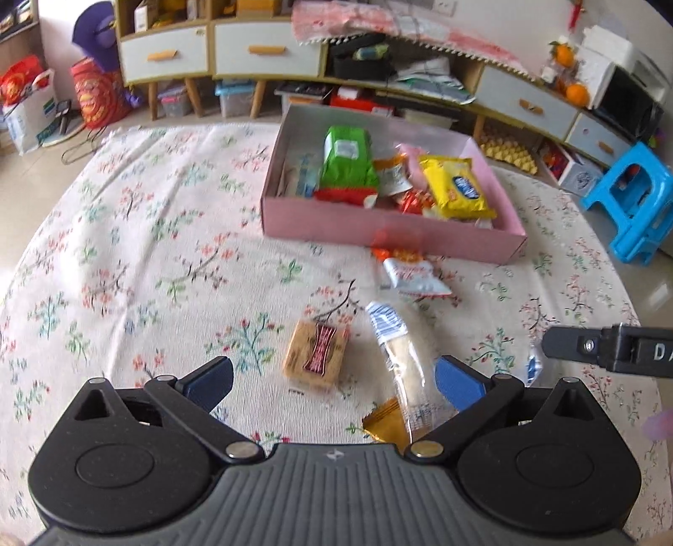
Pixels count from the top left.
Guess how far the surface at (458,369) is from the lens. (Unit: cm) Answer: 11.5 cm or so.
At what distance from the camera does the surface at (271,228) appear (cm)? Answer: 25.8 cm, roughly.
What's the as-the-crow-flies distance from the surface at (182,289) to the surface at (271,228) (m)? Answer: Around 0.090 m, point to point.
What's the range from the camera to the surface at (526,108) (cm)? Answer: Its depth is about 86.5 cm.
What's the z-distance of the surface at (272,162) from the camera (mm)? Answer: That's 260 mm.
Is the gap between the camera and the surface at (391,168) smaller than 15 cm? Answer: No.
